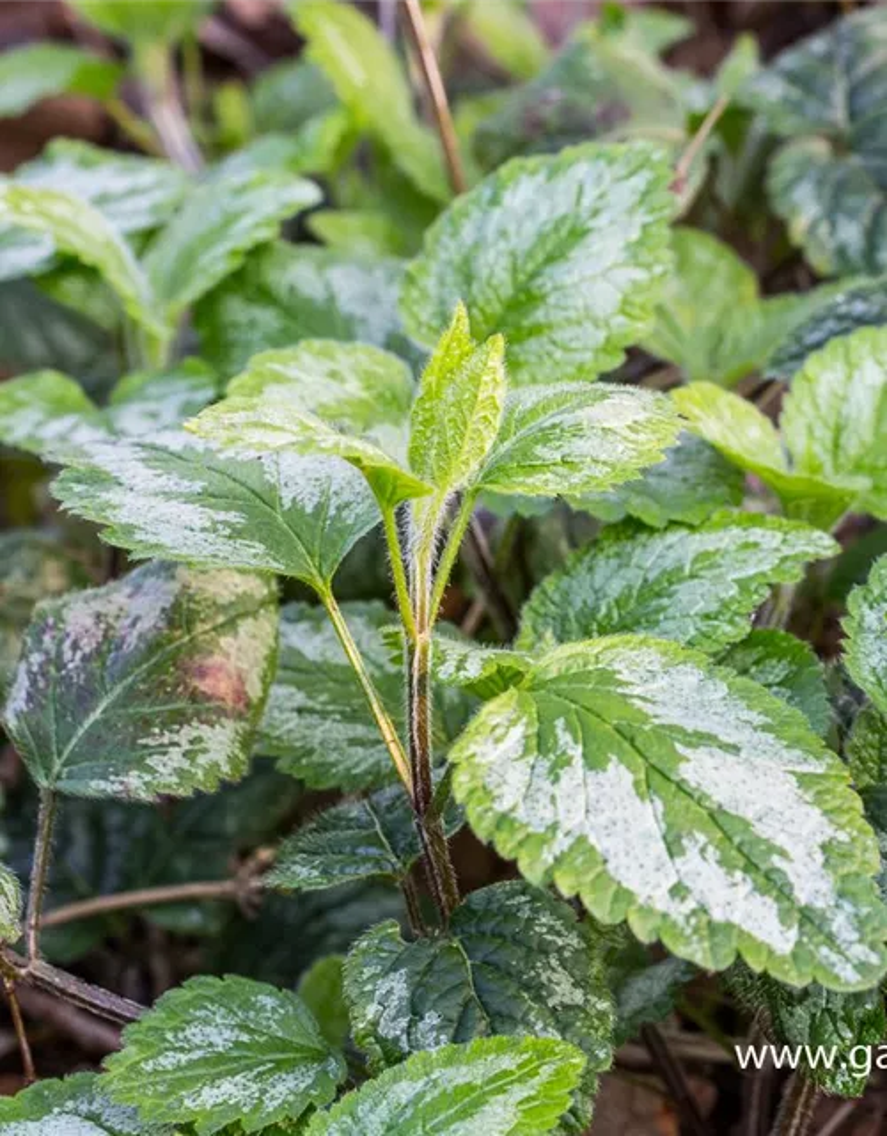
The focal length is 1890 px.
The depth of the plant stem @ x=369, y=689 is 9.5 inches.
Looking through the camera, the green leaf @ x=220, y=504 is about 9.6 inches away.
A string stretched from the green leaf @ x=220, y=504 to the plant stem @ x=369, y=689 would measure 1.2 inches.
The object referred to as the plant stem @ x=369, y=689 is roughly 1.1 inches long.
